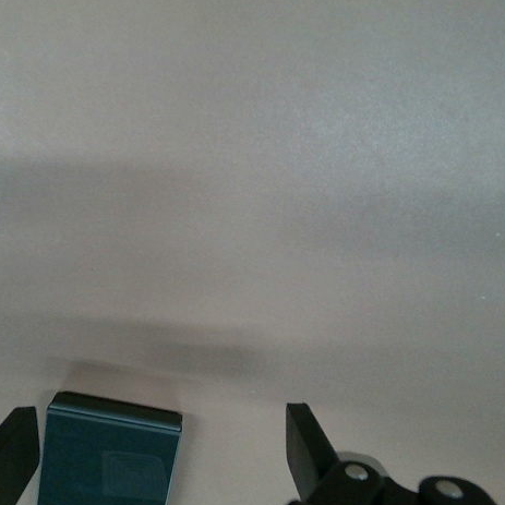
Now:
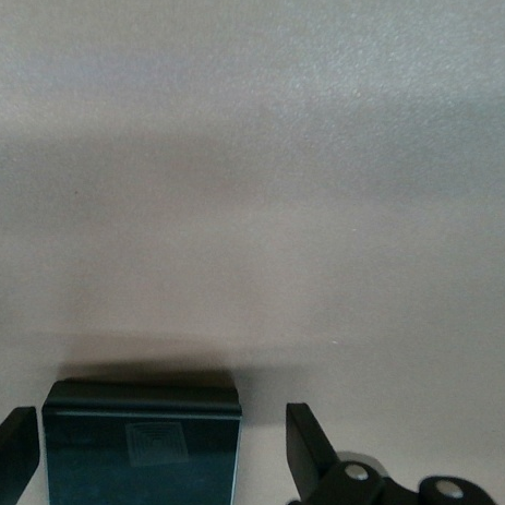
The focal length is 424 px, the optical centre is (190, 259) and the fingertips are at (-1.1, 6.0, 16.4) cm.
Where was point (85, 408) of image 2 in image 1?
[81, 414]
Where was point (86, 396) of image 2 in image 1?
[83, 405]
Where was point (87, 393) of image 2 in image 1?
[84, 403]
